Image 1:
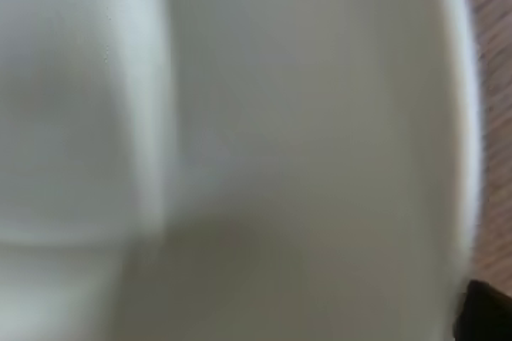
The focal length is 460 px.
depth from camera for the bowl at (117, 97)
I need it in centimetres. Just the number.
10.4

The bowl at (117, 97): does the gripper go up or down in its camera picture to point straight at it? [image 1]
up

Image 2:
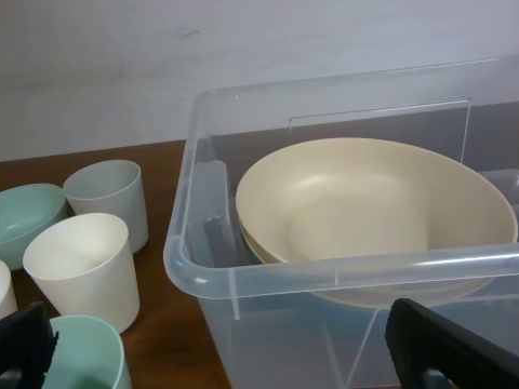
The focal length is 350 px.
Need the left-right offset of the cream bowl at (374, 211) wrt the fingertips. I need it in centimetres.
14.5 right

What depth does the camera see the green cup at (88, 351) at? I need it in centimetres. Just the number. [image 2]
23.6

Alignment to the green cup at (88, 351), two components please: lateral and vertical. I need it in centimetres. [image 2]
9.1 left, then 12.7 down

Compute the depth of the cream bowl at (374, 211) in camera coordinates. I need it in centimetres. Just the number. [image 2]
33.8

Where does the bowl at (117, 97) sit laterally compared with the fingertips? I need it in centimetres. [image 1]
2.1 left

